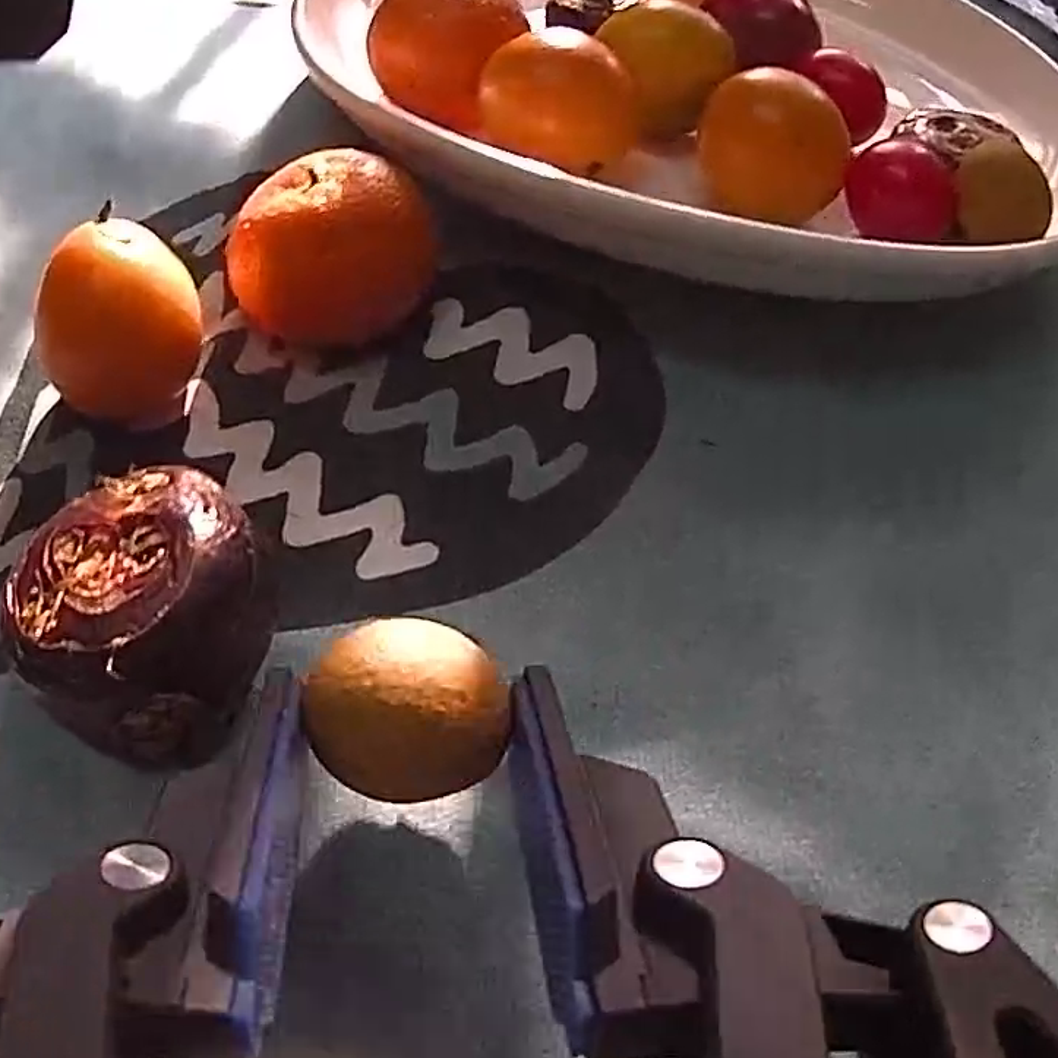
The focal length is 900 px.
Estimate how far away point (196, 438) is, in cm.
17.7
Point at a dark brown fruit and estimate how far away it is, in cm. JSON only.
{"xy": [136, 600], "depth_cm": 12.6}
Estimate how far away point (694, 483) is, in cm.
16.4
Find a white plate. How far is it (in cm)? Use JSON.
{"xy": [934, 46], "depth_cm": 26.9}
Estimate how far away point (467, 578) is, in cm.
15.5
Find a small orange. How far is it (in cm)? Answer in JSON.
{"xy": [332, 250], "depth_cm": 17.1}
